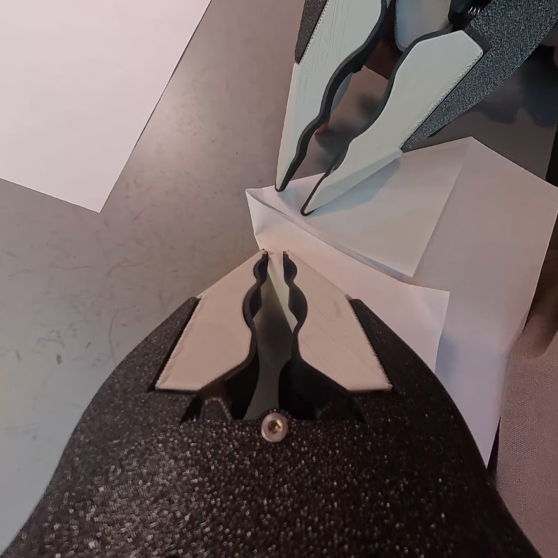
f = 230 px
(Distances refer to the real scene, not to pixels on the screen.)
Q: How long would a straight line from the point at (13,281) to the point at (208,186) be? A rough figure will do.
A: 13cm
Q: Would you say the point at (509,133) is behind the point at (208,186), depth-wise, from the camera's view? True or false?
A: True
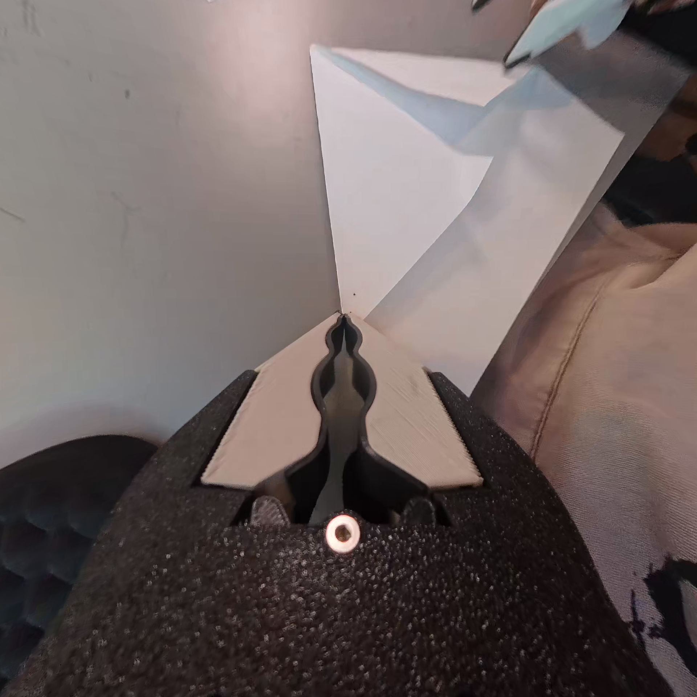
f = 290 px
Q: How long would a straight line from the point at (231,291) to the point at (559,183) be? A rough figure will do.
A: 24cm
Q: Would you say the point at (62,186) is behind the point at (559,183), depth-wise, from the camera's view? True or false?
A: False
